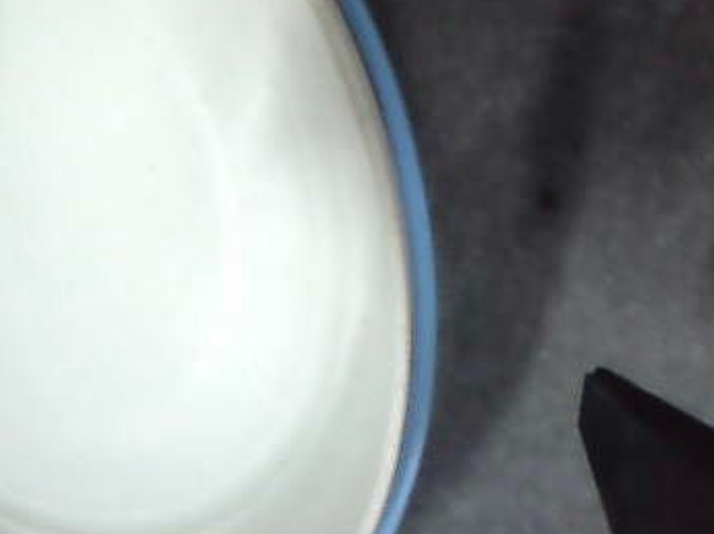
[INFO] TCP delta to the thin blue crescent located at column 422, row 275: Right 2.9 centimetres; up 0.3 centimetres; forward 3.2 centimetres
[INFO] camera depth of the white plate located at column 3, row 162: 20.2 centimetres
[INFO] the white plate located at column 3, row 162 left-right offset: Left 5.3 centimetres
